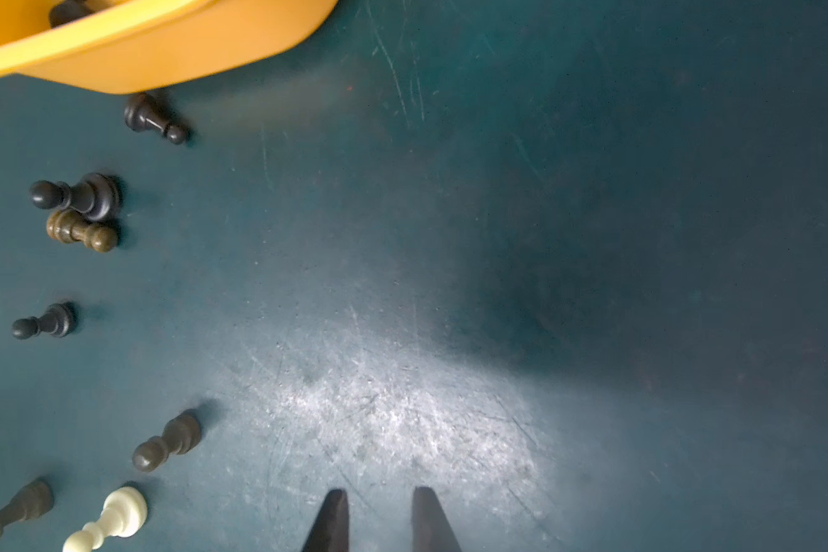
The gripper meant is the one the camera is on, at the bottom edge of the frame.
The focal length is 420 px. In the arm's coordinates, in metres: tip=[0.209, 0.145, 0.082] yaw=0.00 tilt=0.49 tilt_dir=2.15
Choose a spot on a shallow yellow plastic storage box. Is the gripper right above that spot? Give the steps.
Shallow yellow plastic storage box: pixel (202, 9)
Where the gripper would land: (367, 519)
Error right in the picture ≈ -0.049 m
Error up in the picture ≈ 0.116 m
Picture right, in the arm's axes = (cos(yaw), sin(yaw)) = (cos(0.00), sin(0.00)) = (1.000, 0.000)
Picture up, in the arm's axes = (-sin(yaw), cos(yaw)) = (0.000, 1.000)
Move = error right × picture right + error up × picture up = -0.049 × (1.000, 0.000) + 0.116 × (0.000, 1.000) = (-0.049, 0.116) m
New position = tip + move = (0.209, 0.145) + (-0.049, 0.116) = (0.160, 0.261) m
Distance to move = √((-0.049)² + 0.116²) = 0.126 m
Lined up (within 0.02 m)? 0.126 ≥ 0.02, so no
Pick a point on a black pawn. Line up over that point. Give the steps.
Black pawn: pixel (55, 323)
Where the gripper would land: (367, 519)
Error right in the picture ≈ -0.179 m
Error up in the picture ≈ 0.023 m
Picture right, in the arm's axes = (cos(yaw), sin(yaw)) = (cos(0.00), sin(0.00)) = (1.000, 0.000)
Picture up, in the arm's axes = (-sin(yaw), cos(yaw)) = (0.000, 1.000)
Move = error right × picture right + error up × picture up = -0.179 × (1.000, 0.000) + 0.023 × (0.000, 1.000) = (-0.179, 0.023) m
New position = tip + move = (0.209, 0.145) + (-0.179, 0.023) = (0.030, 0.168) m
Distance to move = √((-0.179)² + 0.023²) = 0.180 m
Lined up before the move (within 0.02 m)? 0.180 ≥ 0.02, so no
